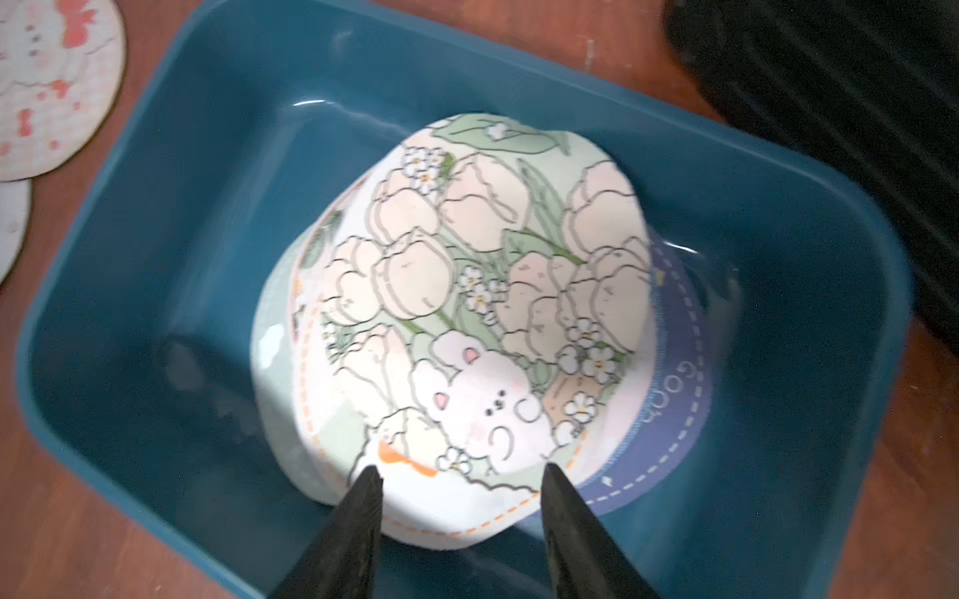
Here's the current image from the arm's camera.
Along the approach axis only, how far from the fingertips to the coaster at (75, 23) in mm? About 264 millimeters
Identify whether the coaster at (75, 23) is left or right of the gripper in the image. Left
